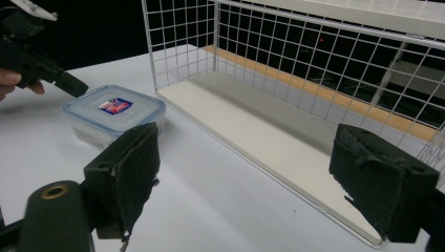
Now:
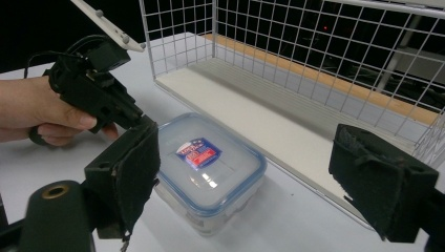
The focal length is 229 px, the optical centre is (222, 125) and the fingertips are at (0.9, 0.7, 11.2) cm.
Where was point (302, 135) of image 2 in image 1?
[303, 151]
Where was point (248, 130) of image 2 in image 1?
[249, 145]
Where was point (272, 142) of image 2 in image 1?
[274, 157]
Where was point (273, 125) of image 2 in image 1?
[274, 140]
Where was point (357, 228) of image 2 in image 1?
[361, 246]
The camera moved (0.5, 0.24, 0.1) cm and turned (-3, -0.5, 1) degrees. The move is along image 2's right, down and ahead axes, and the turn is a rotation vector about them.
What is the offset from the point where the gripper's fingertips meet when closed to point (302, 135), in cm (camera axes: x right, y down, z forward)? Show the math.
In image 1: (303, 151)
Lens distortion: small
Without the rotation = (303, 151) rotated by (3, 0.5, -1) degrees = (305, 138)
Parallax in x = 305 - 302 = 3 px, too small to triangulate
Estimated depth ≈ 31.0 cm
Right of the camera ≈ 11.0 cm
Down from the camera ≈ 1.4 cm
From the fingertips = (right, down, depth) - fingertips = (11.0, 1.4, 31.0) - (0.9, 0.7, 11.2) = (10.1, 0.7, 19.8) cm
Between the fingers? no
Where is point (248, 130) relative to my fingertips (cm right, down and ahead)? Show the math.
In image 1: (249, 145)
Lens distortion: small
Without the rotation = (249, 145) rotated by (3, 0.5, -1) degrees = (251, 132)
Parallax in x = 251 - 248 = 3 px, too small to triangulate
Estimated depth ≈ 31.5 cm
Right of the camera = (x - centre x) * depth / focal length = (248 - 222) * 31.5 / 229 = 3.6 cm
Down from the camera = (y - centre y) * depth / focal length = (130 - 125) * 31.5 / 229 = 0.7 cm
From the fingertips = (right, down, depth) - fingertips = (3.6, 0.7, 31.5) - (0.9, 0.7, 11.2) = (2.7, 0.0, 20.3) cm
Between the fingers? no
